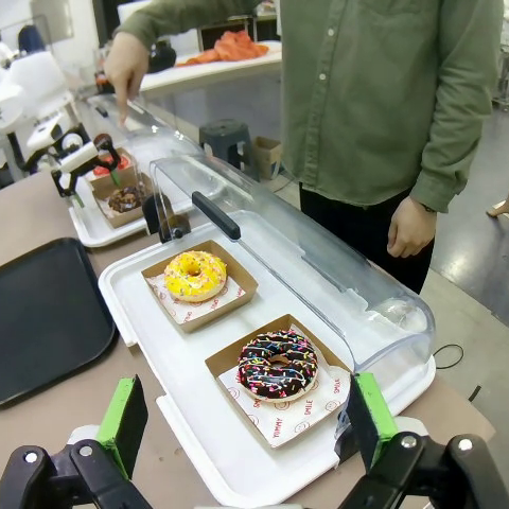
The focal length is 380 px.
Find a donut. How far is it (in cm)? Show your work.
Location: (271, 381)
Opposite edges: (239, 365), (317, 365)
Size in pixels = 317 - 239 = 78 px
True size ≈ 9.1 cm
Depth = focal length · true size / size in pixels = 380 · 9.1 / 78 = 44.3 cm
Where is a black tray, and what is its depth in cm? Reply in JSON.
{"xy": [40, 320], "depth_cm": 54.8}
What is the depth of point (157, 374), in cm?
45.7
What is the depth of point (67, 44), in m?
4.118
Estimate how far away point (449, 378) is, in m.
1.281
